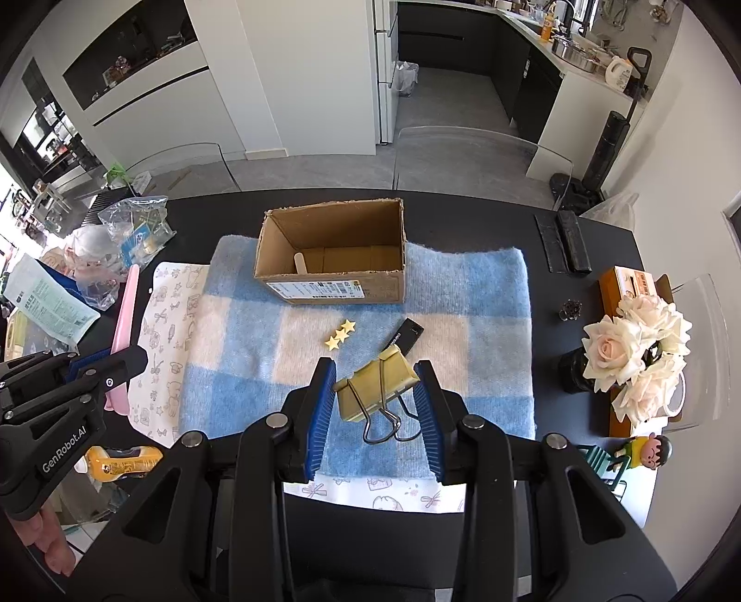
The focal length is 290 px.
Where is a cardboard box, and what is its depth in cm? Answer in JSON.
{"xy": [351, 243], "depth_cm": 47.9}
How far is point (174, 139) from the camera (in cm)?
149.9
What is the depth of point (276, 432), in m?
0.072
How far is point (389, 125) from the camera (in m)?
1.539
